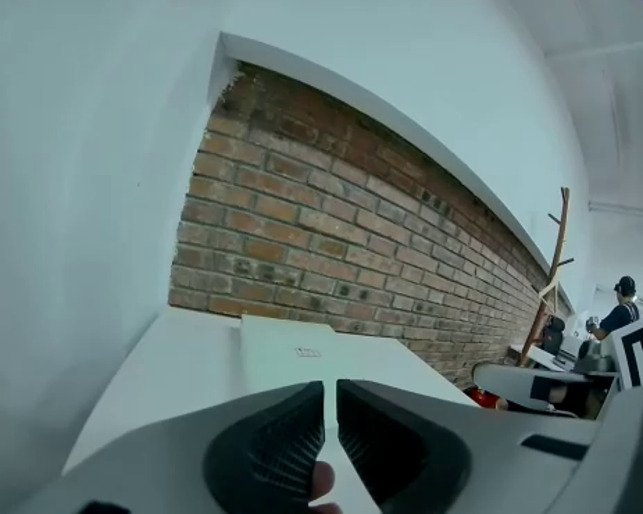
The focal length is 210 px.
- Not the pixel distance, the real one: how far is pixel (x=131, y=296) from pixel (x=263, y=304)?
- 329 millimetres
- Is it the case that pixel (x=263, y=304) lies farther from the camera than pixel (x=138, y=385)? True or false?
- true
- Please determine how far apart pixel (x=318, y=264) and pixel (x=138, y=385) are.
- 502 millimetres
- What's the as-the-crow-flies distance from pixel (x=349, y=238) to pixel (x=250, y=303)?
- 346 millimetres
